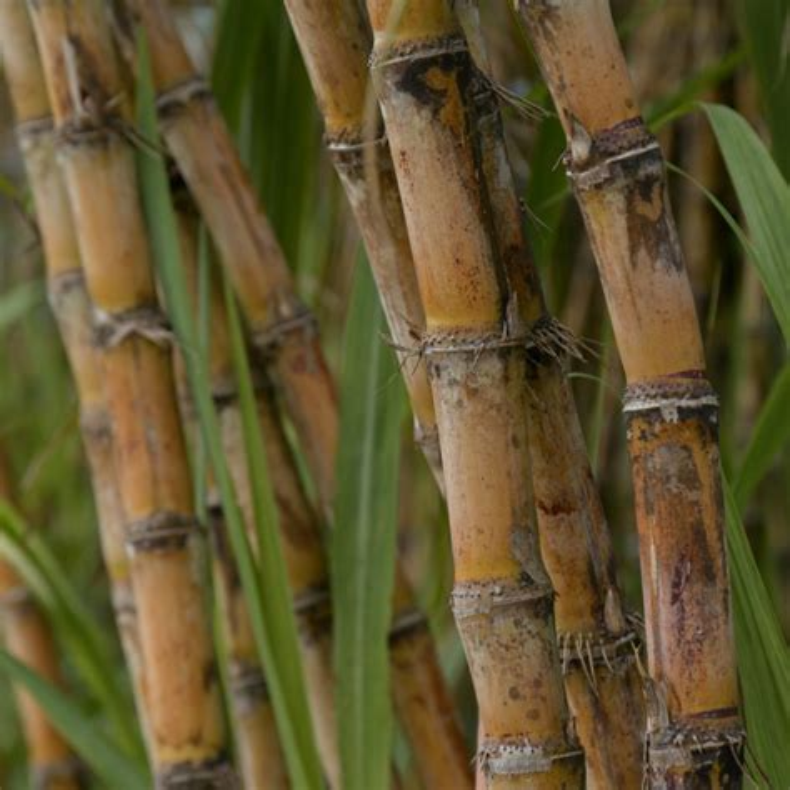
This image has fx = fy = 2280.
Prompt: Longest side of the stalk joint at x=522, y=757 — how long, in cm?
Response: 4.0 cm

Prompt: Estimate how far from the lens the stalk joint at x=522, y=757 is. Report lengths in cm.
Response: 86.2 cm

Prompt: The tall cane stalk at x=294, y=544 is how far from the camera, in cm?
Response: 110.6 cm

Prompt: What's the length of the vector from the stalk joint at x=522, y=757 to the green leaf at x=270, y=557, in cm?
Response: 20.7 cm

